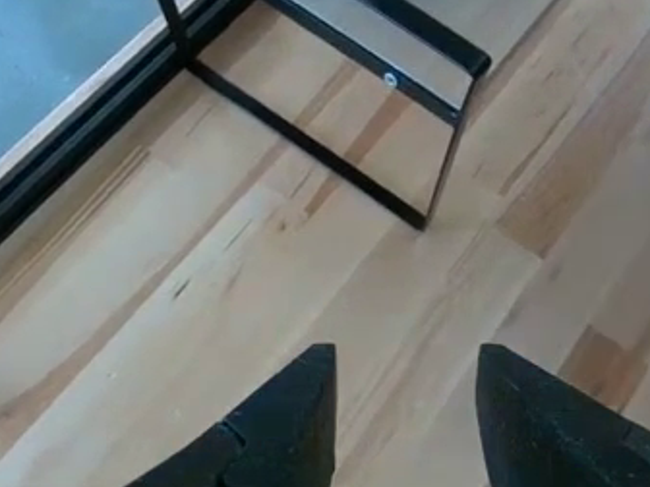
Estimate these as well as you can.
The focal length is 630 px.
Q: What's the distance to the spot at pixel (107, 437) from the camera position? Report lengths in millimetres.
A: 356 millimetres from the camera.
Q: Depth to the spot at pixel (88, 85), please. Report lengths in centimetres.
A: Roughly 43.7 centimetres.
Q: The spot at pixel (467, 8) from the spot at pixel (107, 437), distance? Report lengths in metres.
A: About 0.295 metres, straight-line.
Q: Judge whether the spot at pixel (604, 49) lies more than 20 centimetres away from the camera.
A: Yes.
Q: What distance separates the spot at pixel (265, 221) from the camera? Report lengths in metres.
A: I'd estimate 0.406 metres.
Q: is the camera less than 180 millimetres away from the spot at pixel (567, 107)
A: No.
